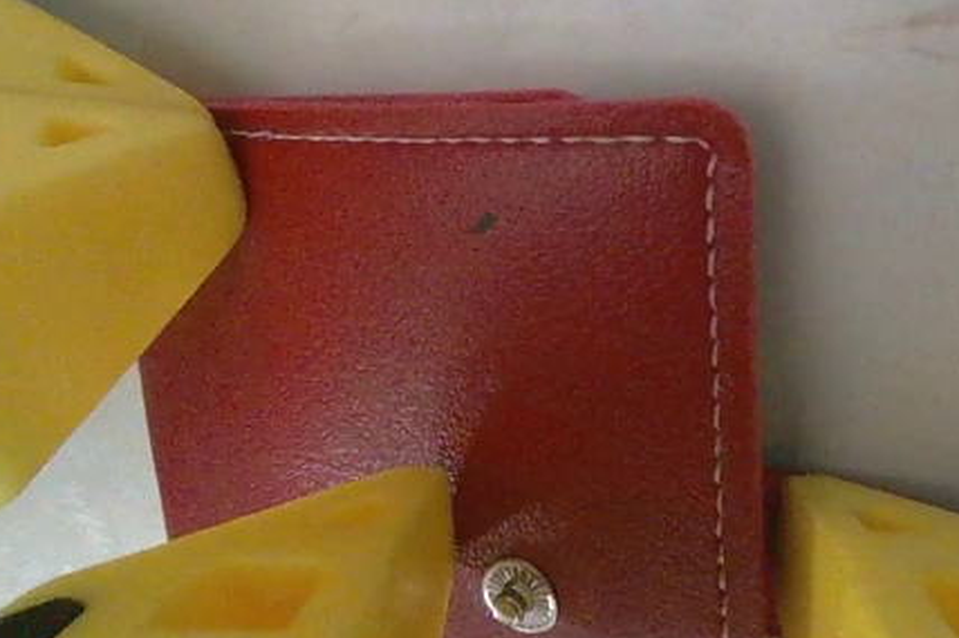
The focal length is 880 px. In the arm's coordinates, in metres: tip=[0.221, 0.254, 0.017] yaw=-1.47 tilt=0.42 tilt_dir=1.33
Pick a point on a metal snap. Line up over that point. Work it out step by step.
Metal snap: at (520, 594)
Spot straight below the gripper: (617, 509)
Error right in the image ~ -0.009 m
Error up in the image ~ -0.010 m
Image right, in the arm's axes = (cos(yaw), sin(yaw)) = (cos(-1.47), sin(-1.47)) = (0.101, -0.995)
Image up, in the arm's axes = (-sin(yaw), cos(yaw)) = (0.995, 0.101)
Move = error right * image right + error up * image up = -0.009 * (0.101, -0.995) + (-0.010) * (0.995, 0.101) = (-0.011, 0.008) m
Target = tip + move = (0.221, 0.254) + (-0.011, 0.008) = (0.210, 0.262) m
Length of the move = sqrt((-0.011)**2 + 0.008**2) = 0.014 m
Lined up before the move (within 0.02 m)? 0.014 < 0.02, so yes
